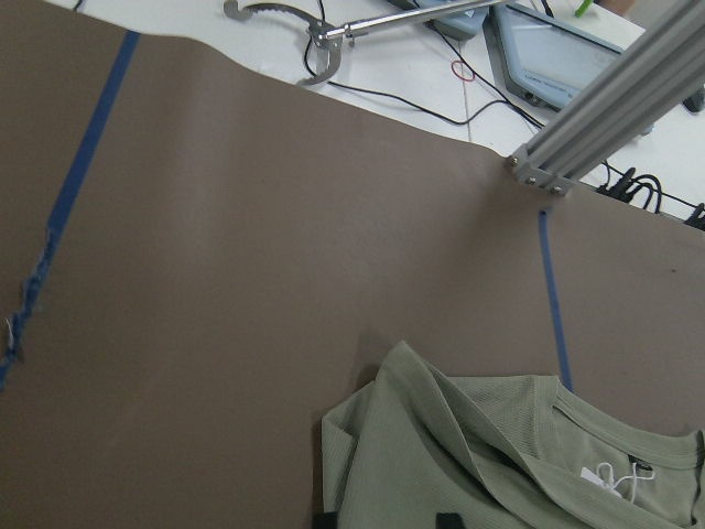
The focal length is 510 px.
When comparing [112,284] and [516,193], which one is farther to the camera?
[516,193]

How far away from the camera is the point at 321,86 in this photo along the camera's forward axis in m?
0.62

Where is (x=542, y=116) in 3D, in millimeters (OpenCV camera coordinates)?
(293, -234, 793)

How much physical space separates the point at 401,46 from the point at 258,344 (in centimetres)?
56.0

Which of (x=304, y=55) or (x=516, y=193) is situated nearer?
(x=516, y=193)

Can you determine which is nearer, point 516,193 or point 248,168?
point 248,168

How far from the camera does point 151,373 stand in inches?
11.68

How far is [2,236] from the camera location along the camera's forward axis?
29.8 centimetres

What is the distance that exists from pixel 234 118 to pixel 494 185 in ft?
0.83

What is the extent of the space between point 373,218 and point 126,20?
1.218 feet

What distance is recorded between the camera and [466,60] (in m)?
0.79

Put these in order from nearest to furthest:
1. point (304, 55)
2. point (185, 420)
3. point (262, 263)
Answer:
point (185, 420) < point (262, 263) < point (304, 55)

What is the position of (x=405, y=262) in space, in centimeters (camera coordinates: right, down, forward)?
(4.3, -0.4, 41.3)

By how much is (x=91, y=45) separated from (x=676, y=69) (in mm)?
447

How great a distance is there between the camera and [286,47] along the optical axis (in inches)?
24.90

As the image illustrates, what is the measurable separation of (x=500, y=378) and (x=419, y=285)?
3.73 inches

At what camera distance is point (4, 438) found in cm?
25.4

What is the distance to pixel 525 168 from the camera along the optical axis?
50.2 centimetres

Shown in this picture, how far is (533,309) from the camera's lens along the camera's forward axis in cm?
44.8

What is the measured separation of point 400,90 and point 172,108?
1.236ft

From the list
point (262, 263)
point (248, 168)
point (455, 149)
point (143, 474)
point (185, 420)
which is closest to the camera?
point (143, 474)

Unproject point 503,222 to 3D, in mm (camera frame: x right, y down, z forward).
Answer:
(143, -43, 485)

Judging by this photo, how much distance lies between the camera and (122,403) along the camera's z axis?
283mm
